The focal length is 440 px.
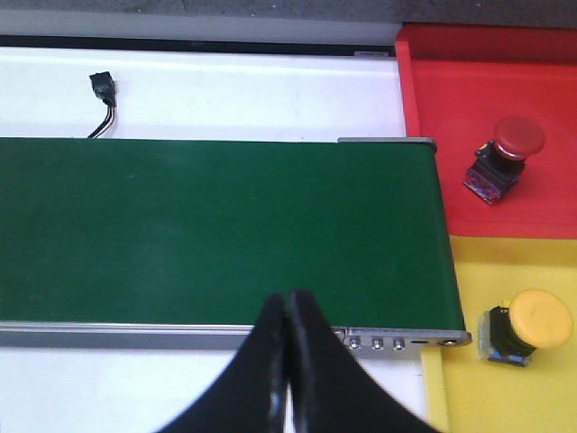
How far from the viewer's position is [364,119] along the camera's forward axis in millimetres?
456

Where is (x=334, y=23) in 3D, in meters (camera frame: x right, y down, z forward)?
(0.051, -0.191, 0.468)

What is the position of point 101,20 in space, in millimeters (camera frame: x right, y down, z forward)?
(-199, -201, 486)

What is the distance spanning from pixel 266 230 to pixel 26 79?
0.35 m

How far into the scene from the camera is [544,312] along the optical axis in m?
0.28

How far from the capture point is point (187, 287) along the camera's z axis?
29.9 cm

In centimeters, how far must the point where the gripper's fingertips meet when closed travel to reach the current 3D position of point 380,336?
18.5

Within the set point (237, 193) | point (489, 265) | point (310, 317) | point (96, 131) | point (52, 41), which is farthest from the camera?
point (52, 41)

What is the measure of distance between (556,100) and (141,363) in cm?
47.2

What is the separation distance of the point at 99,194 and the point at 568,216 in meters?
0.40

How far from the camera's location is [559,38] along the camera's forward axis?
45.8 cm

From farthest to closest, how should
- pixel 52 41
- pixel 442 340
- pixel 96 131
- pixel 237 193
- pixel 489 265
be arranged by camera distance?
pixel 52 41, pixel 96 131, pixel 489 265, pixel 237 193, pixel 442 340

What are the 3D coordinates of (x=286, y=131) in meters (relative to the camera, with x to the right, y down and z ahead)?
(0.001, -0.075, 0.449)

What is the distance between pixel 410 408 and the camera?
324 millimetres

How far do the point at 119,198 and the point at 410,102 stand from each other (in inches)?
10.93

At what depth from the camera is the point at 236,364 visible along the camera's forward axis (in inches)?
3.13

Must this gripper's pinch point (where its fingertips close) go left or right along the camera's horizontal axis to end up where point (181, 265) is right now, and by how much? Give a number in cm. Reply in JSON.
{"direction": "left", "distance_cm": 7.4}

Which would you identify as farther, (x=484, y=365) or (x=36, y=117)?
(x=36, y=117)

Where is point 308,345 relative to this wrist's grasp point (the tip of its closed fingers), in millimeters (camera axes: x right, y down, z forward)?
(2, -5, -31)

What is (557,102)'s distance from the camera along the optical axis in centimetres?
46.6

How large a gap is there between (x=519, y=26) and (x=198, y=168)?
13.83 inches

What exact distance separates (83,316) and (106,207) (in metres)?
0.08

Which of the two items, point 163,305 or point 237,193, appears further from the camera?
point 237,193

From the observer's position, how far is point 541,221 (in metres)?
0.40

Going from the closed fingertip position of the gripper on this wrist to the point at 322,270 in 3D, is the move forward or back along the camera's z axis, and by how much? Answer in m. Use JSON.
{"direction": "forward", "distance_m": 0.188}

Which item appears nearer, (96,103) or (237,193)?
(237,193)

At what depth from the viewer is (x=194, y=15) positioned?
0.46 m
